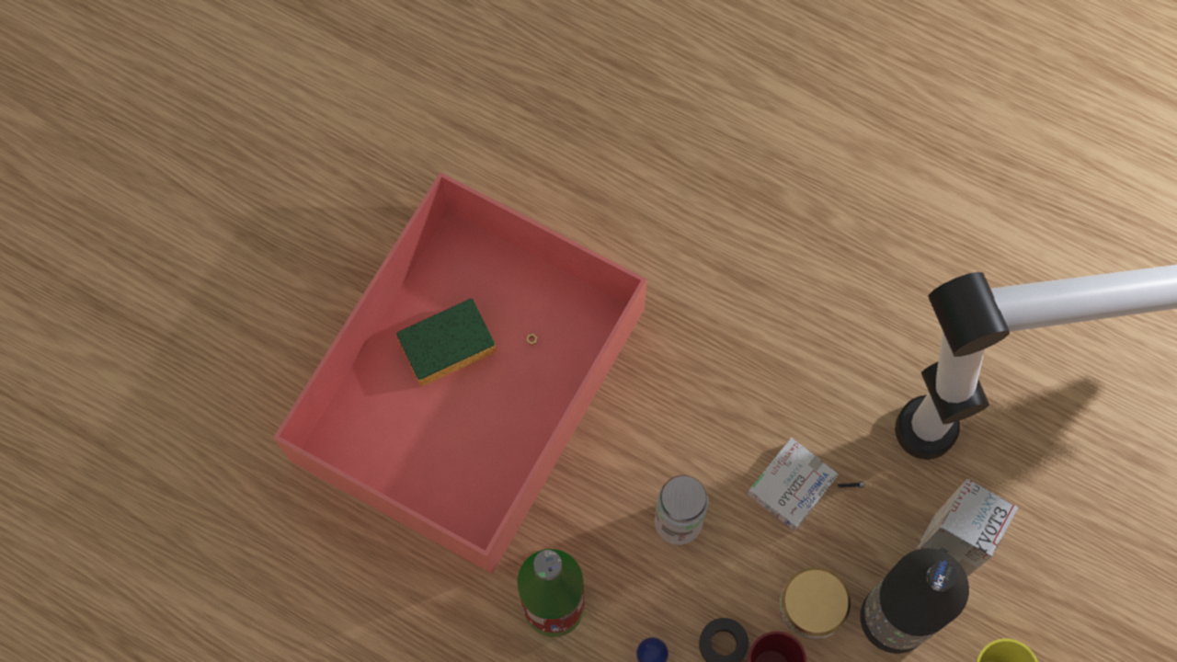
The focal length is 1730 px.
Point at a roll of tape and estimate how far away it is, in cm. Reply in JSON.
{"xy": [724, 627], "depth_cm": 213.2}
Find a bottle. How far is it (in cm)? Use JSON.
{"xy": [914, 600], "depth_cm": 190.2}
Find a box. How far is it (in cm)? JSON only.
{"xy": [969, 526], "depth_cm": 198.9}
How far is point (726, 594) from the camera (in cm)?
216.4
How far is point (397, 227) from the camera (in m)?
2.316
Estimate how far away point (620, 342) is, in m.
2.221
